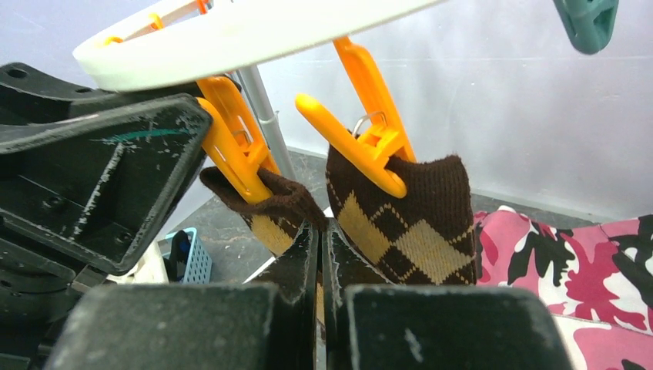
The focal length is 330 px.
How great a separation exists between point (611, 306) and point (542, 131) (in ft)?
0.83

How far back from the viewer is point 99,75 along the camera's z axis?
131mm

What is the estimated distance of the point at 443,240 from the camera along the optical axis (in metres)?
0.13

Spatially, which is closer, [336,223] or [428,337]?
[428,337]

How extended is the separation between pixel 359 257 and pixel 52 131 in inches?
4.54

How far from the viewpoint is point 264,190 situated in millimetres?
138

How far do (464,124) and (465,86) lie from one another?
6.8 cm

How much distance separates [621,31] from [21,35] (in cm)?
89.0

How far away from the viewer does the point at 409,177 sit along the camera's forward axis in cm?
12.2

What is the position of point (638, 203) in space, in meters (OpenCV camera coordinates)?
(0.450, 0.025, 0.474)

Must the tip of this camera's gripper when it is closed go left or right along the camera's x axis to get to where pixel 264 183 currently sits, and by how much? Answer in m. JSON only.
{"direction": "left", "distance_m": 0.023}

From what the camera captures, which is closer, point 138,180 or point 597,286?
point 138,180

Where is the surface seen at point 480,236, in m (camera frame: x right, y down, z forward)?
(0.217, 0.070, 0.462)

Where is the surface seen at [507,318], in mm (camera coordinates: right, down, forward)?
(17, 13, 31)

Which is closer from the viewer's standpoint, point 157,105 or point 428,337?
point 428,337

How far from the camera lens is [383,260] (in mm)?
159

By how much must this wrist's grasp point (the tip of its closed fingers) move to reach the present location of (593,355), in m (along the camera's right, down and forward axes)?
(0.277, 0.157, 0.190)

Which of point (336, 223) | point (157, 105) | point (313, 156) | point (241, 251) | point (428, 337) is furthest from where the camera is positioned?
point (313, 156)

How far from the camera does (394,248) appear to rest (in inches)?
5.93

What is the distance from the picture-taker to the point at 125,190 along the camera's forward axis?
0.432ft

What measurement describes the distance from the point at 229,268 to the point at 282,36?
592 mm

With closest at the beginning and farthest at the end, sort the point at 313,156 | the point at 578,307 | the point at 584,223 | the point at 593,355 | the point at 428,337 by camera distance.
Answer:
1. the point at 428,337
2. the point at 593,355
3. the point at 578,307
4. the point at 584,223
5. the point at 313,156

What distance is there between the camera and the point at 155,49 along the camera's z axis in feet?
0.36

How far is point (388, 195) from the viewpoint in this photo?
13.4 centimetres

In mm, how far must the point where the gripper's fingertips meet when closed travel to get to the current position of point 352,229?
19

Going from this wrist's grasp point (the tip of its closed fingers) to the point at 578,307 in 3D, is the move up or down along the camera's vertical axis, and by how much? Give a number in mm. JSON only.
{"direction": "down", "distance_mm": 123}

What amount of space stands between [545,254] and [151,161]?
19.22 inches
